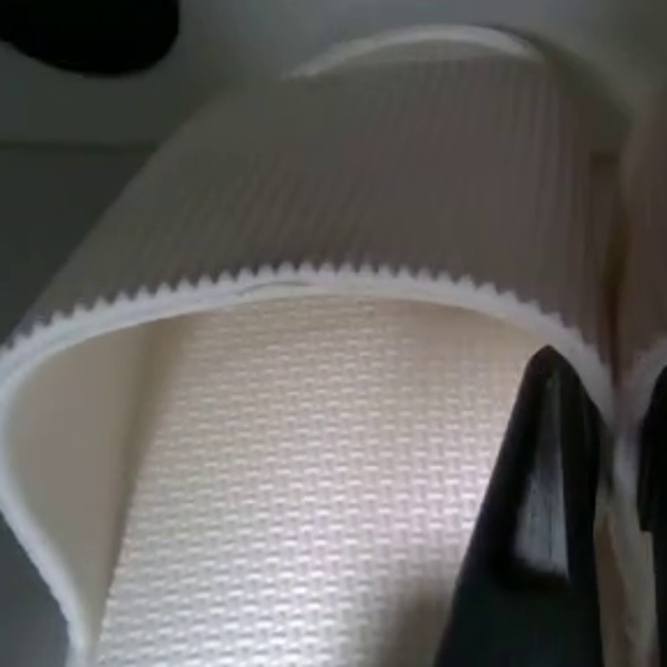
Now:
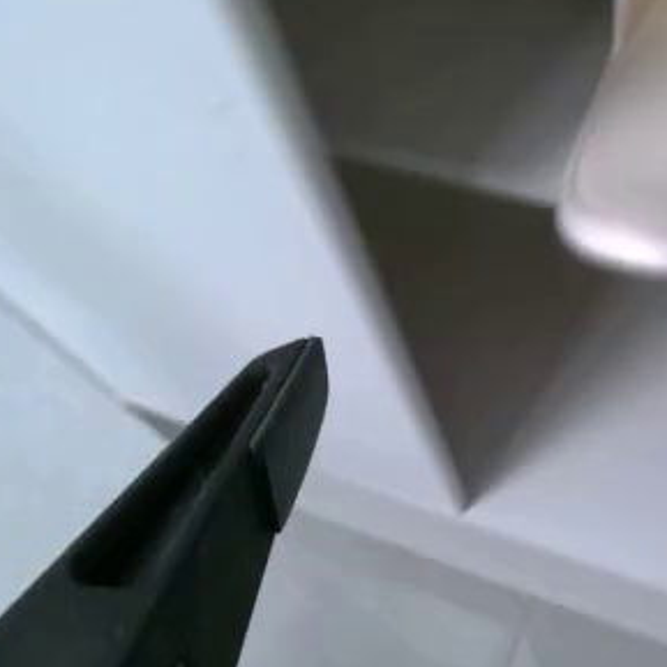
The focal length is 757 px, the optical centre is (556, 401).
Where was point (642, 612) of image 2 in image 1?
out of view
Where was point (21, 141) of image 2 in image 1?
out of view
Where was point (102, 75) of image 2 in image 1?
out of view
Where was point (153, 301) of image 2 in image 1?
out of view
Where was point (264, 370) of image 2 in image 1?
on the gripper
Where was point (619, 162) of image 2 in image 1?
out of view
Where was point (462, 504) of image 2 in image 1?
out of view
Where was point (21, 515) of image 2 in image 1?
out of view
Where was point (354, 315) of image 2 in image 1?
out of view
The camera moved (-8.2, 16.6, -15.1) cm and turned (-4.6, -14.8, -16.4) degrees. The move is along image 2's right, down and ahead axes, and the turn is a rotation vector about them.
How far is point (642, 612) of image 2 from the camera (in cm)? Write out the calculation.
In image 1: out of view, so can't triangulate
Estimated depth: about 55.2 cm
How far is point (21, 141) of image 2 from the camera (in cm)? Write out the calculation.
In image 1: out of view, so can't triangulate
Estimated depth: about 26.4 cm
